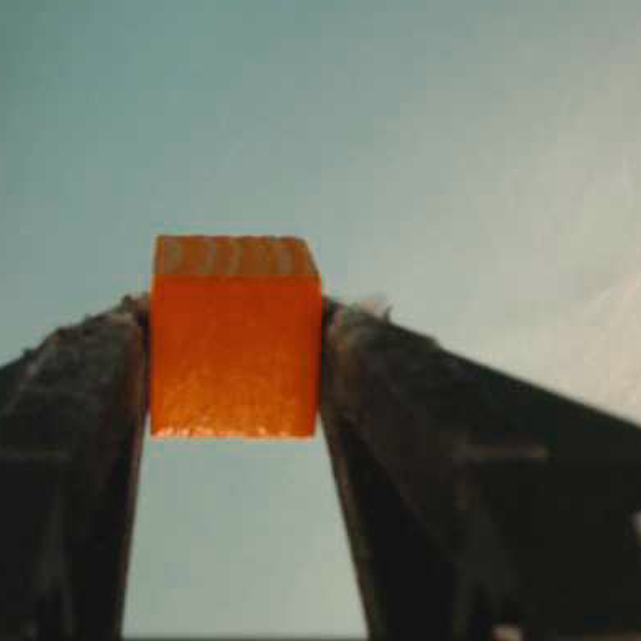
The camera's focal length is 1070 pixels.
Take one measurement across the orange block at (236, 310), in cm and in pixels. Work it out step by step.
True size ≈ 2.9 cm
Edge pixels: (236, 236), (236, 436)
Apparent size = 436 - 236 = 200 px
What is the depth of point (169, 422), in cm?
14.4
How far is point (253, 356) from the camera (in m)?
0.14
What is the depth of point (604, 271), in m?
0.33
